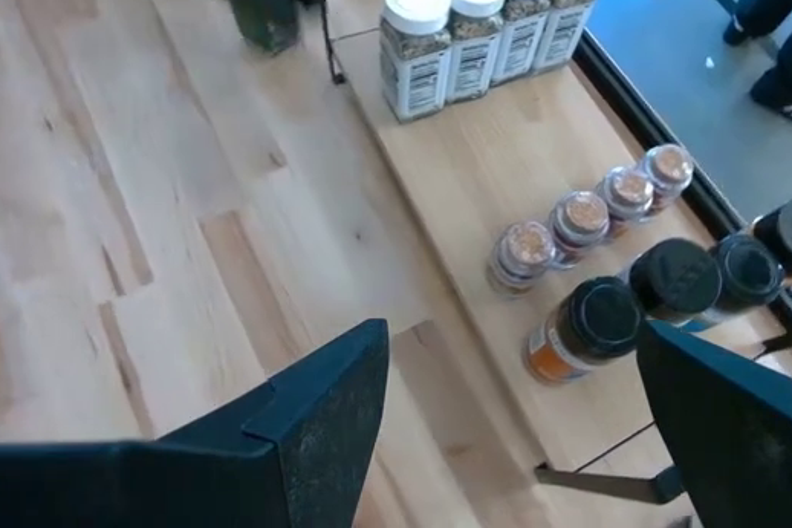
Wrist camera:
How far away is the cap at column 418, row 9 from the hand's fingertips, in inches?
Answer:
roughly 11.2 inches
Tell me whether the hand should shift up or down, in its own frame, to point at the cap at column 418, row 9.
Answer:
up
